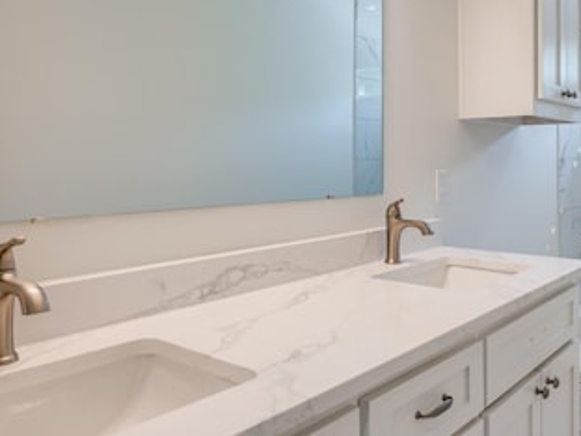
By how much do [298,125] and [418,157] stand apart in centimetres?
56

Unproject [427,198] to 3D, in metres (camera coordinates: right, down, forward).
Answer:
(0.48, -0.07, 1.90)

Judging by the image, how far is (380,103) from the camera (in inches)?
67.0

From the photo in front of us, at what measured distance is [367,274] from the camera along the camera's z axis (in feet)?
4.93

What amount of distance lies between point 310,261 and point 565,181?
2112mm

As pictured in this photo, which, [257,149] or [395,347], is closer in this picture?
[395,347]

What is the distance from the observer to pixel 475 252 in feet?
5.75

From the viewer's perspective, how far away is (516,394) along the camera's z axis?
48.7 inches

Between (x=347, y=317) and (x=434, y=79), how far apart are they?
3.83 ft

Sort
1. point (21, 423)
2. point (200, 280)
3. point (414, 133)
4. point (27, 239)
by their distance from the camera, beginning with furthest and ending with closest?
1. point (414, 133)
2. point (200, 280)
3. point (27, 239)
4. point (21, 423)

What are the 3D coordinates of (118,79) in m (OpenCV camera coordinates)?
(-0.33, -0.27, 1.13)

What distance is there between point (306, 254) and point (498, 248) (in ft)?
3.88

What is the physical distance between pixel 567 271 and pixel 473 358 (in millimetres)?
561

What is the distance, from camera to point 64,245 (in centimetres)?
107

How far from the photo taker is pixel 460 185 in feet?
6.77

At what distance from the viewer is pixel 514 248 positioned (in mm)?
2400

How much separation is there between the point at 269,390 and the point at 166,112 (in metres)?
0.68

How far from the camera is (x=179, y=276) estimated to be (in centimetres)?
119

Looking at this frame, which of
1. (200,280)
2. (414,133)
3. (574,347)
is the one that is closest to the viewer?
(200,280)

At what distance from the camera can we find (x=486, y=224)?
7.30ft

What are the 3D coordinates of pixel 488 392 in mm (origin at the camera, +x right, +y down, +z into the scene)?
(413, 358, 1134)

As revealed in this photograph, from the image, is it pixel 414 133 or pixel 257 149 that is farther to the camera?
pixel 414 133

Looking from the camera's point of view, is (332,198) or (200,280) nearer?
(200,280)
